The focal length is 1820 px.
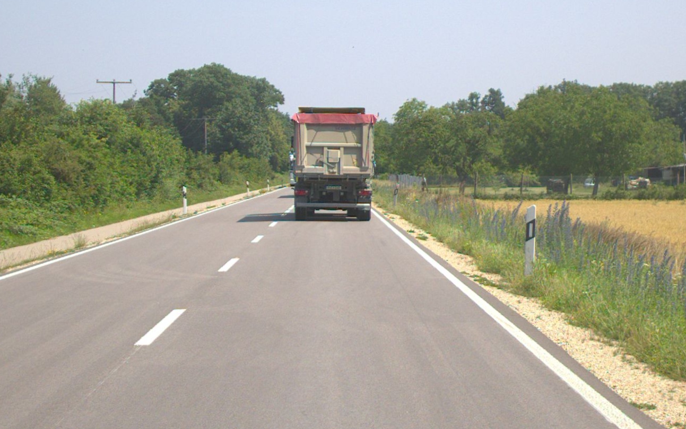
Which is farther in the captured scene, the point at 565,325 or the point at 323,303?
the point at 323,303

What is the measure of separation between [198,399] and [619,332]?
6.80 metres

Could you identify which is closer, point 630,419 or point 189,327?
point 630,419

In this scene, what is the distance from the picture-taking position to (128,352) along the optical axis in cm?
1528

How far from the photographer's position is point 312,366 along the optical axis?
14289 mm

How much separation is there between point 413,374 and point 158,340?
337cm

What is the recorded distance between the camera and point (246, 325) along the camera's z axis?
18.0 meters

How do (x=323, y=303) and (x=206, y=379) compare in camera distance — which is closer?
(x=206, y=379)

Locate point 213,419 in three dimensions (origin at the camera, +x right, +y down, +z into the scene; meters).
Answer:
(-0.80, 1.25, 11.21)

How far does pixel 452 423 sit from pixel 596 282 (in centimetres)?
1217

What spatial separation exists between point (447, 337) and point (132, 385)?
4.70m

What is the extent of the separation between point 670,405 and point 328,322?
6.44 metres

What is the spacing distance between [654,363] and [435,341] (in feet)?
7.13

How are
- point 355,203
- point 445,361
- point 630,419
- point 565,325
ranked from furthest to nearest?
point 355,203
point 565,325
point 445,361
point 630,419

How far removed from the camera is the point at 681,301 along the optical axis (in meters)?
18.9

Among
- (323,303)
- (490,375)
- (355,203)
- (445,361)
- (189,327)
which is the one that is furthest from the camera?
(355,203)

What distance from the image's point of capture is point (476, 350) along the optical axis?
15.7 meters

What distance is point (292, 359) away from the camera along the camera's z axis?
14.9 metres

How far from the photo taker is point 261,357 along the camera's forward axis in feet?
48.8

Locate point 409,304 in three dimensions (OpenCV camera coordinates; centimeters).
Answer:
(77, 103, 2102)

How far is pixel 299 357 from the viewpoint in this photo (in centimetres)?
1504

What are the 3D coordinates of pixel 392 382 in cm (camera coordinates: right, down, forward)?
(36, 121, 1326)

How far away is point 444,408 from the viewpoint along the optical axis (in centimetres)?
1192
